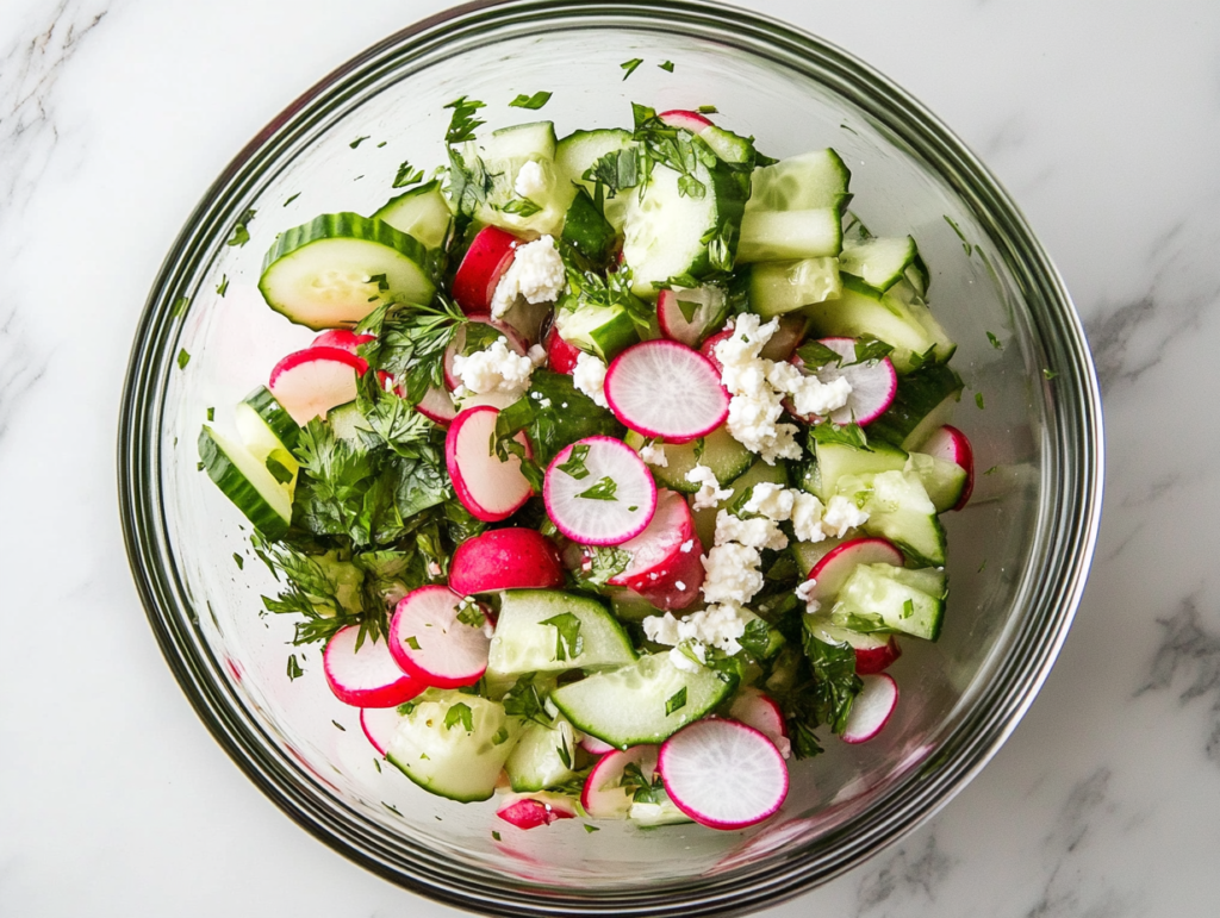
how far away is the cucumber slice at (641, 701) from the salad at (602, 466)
About 2.1 inches.

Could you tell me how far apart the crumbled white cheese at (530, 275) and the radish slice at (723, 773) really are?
About 4.8 inches.

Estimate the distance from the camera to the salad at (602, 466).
About 12.6 inches.

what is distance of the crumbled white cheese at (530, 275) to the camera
About 12.9 inches.

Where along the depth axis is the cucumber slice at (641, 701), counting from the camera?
About 12.5 inches.

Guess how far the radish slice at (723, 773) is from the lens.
About 12.7 inches.

